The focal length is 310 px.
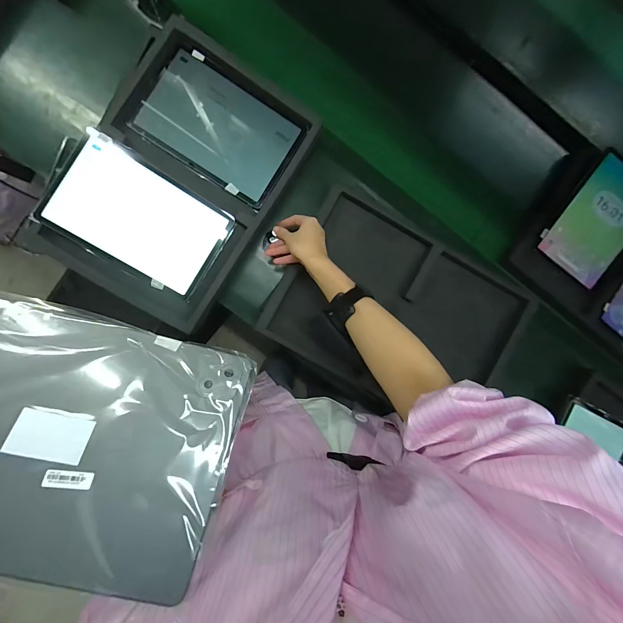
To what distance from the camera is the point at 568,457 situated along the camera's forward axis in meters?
0.21

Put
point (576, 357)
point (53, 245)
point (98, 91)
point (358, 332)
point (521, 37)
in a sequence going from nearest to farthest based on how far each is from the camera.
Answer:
point (358, 332)
point (53, 245)
point (98, 91)
point (576, 357)
point (521, 37)

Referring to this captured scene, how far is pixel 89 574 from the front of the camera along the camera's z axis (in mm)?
198

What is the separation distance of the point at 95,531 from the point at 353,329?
12.00 inches

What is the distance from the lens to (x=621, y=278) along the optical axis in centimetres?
75.3

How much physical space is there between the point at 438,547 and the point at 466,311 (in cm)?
46.7

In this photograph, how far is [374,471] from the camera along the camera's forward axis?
0.33m

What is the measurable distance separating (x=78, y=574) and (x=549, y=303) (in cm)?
85.4

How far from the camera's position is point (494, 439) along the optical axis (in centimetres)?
24.0

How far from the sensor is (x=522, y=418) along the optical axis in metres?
0.25

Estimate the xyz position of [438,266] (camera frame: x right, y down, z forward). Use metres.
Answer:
(0.233, -0.083, 0.576)

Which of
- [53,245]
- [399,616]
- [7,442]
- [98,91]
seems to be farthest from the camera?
[98,91]

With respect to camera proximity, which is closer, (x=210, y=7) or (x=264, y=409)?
(x=264, y=409)

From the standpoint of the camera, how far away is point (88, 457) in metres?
0.22

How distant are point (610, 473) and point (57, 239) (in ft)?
2.28

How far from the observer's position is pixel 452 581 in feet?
0.57

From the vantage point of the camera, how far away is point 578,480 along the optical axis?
0.20 meters

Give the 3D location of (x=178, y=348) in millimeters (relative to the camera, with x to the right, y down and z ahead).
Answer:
(-112, 31, 264)

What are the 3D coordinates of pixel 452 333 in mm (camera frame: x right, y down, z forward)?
(264, 41, 586)

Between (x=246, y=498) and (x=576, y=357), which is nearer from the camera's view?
(x=246, y=498)

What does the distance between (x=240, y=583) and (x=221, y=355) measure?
154 mm

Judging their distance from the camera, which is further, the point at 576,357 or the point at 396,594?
the point at 576,357

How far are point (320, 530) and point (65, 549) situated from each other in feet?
0.54
